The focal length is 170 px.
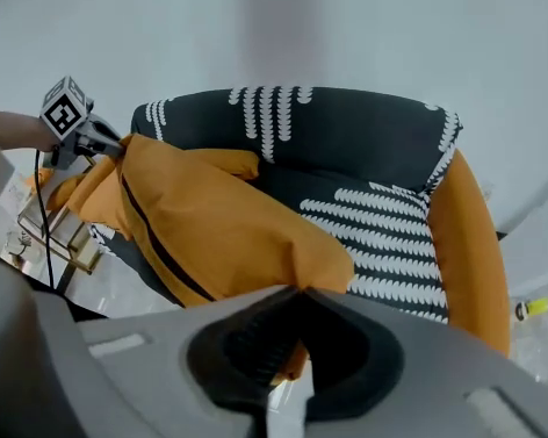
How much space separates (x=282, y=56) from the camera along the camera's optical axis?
417 mm

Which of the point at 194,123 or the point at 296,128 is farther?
the point at 194,123

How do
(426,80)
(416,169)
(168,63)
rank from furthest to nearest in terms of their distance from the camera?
(168,63)
(416,169)
(426,80)

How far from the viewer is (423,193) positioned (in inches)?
18.38

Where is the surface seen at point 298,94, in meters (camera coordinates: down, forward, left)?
(-0.389, 0.466, -0.068)

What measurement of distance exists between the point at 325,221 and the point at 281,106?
0.396 m

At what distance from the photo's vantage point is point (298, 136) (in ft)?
1.778

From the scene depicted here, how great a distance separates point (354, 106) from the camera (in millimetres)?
414

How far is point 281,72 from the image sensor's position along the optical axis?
0.462 m

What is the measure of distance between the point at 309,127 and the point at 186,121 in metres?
0.568

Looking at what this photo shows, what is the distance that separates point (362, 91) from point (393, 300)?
0.592 meters

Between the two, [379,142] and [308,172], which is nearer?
[379,142]

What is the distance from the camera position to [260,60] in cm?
45.2

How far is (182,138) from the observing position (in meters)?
0.769

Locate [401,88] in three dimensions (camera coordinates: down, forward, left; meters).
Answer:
(-0.379, 0.346, -0.362)

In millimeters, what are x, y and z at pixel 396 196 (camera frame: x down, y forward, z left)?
(-65, 477, -392)

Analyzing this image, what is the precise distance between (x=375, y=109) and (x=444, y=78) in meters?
0.236

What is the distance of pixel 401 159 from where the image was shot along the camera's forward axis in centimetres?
44.0

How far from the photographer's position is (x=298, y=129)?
527 mm

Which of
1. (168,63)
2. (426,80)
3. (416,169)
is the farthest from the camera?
(168,63)

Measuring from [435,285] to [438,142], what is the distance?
16.26 inches

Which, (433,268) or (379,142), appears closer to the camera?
(433,268)

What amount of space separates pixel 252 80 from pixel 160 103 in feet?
1.755
